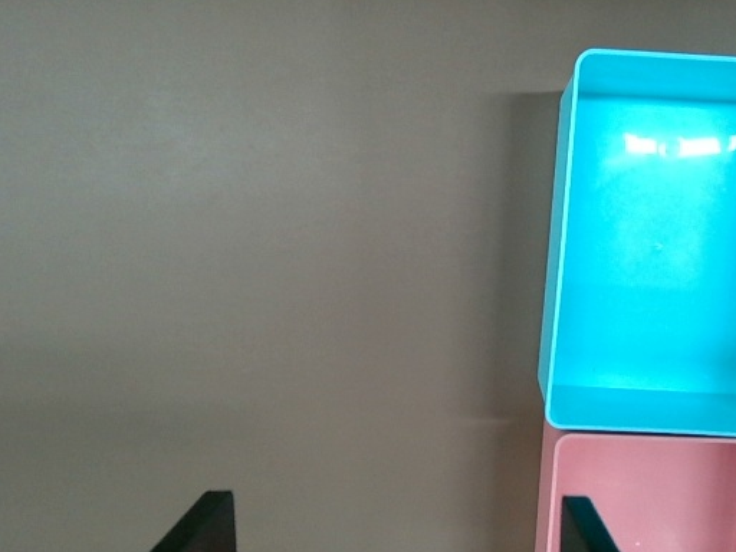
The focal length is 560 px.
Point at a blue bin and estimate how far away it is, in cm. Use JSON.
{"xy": [705, 176], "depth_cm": 56.0}
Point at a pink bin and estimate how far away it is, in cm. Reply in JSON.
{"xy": [712, 509], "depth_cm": 60.8}
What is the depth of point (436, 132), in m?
0.553
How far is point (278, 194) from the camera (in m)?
0.563
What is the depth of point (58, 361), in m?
0.591
